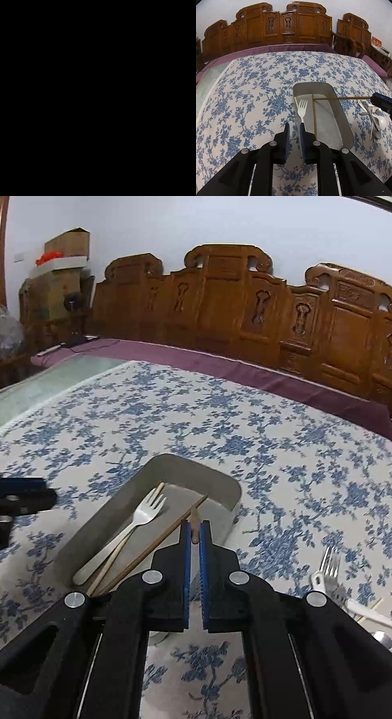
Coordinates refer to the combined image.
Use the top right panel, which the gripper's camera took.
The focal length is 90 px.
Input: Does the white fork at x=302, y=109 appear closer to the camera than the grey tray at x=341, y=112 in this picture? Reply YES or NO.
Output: NO
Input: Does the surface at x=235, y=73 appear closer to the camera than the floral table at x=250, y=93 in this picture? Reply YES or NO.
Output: NO
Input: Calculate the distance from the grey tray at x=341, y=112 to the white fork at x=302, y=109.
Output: approx. 111 millimeters
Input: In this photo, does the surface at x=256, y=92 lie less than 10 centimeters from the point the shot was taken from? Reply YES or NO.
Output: NO
